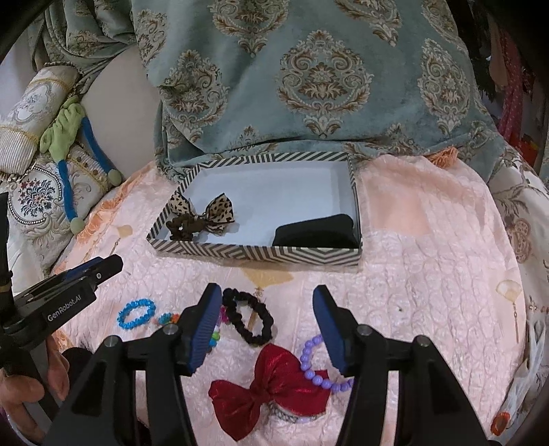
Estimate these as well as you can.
The surface at column 339, row 267 and the surface at column 192, row 79 differ in depth, and the closer of them is the surface at column 339, row 267.
From the lens, the surface at column 287, row 306 is about 9.0 inches away.
Out of the surface at column 113, row 193 and the surface at column 393, row 314, the one further from the camera is the surface at column 113, row 193.
